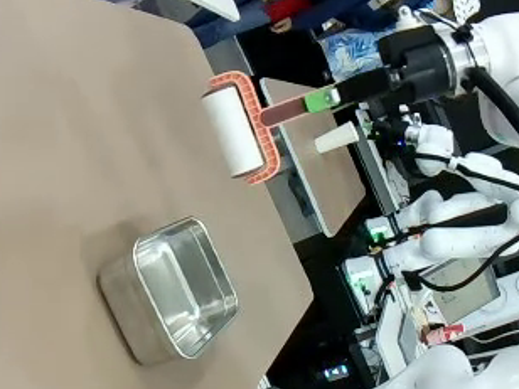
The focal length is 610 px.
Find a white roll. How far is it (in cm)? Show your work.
Location: (224, 105)
Endpoints: (218, 91), (249, 170)
Apparent size = sqrt((249 - 218)**2 + (170 - 91)**2) = 85 px
Physical size ~ 9.8 cm
Depth = focal length * physical size / apparent size = 610 * 9.8 / 85 = 70.3 cm
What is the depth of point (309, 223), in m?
2.266
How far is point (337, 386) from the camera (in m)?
2.973
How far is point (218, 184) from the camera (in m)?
0.957
